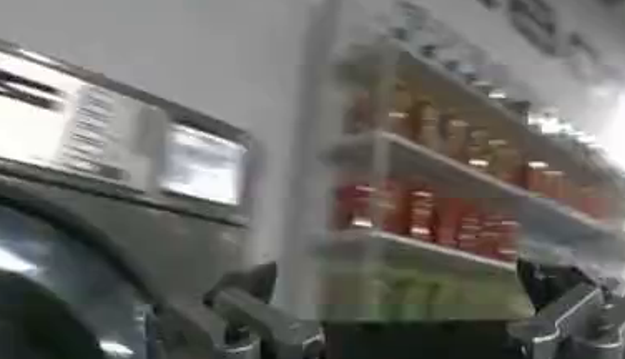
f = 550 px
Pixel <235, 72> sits 1.78 m from the camera.
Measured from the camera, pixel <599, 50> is 3.75 m away.
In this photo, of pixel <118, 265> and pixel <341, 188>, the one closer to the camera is pixel <118, 265>.
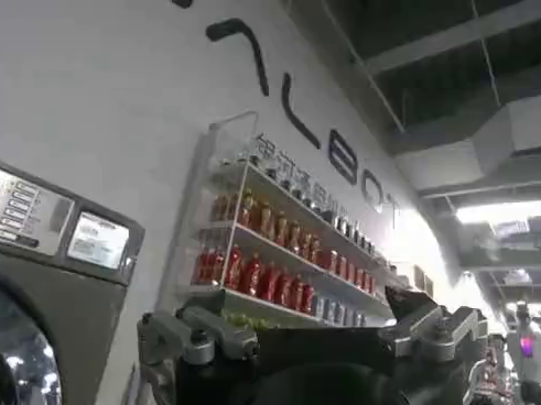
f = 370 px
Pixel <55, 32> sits 1.54 m from the camera.
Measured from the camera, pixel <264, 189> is 1.99 m away.
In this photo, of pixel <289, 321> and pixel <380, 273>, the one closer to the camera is pixel <289, 321>.
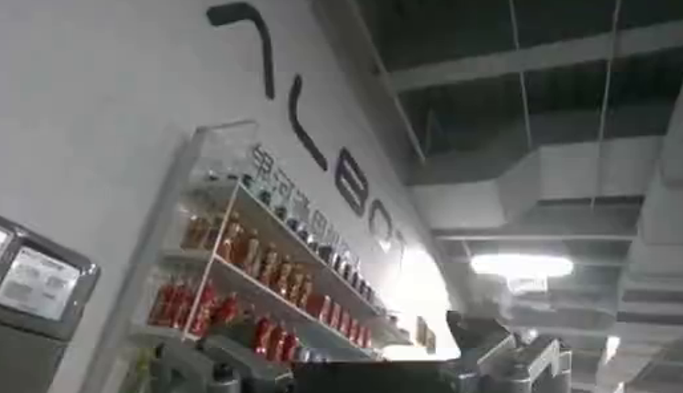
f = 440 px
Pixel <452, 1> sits 3.88 m from the camera.
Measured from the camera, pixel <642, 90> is 4.02 m away.
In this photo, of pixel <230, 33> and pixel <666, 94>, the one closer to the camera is pixel <230, 33>.
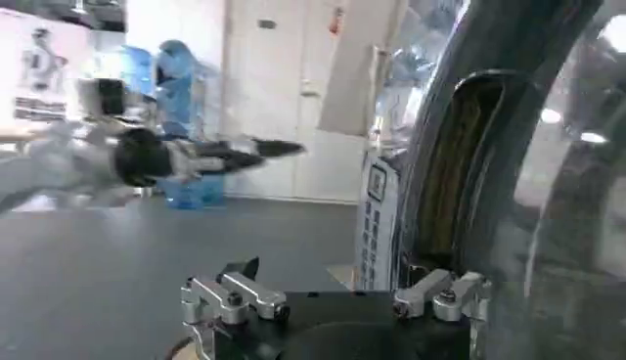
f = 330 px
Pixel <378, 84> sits 1.23 m from the camera.
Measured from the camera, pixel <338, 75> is 1.20 m away.
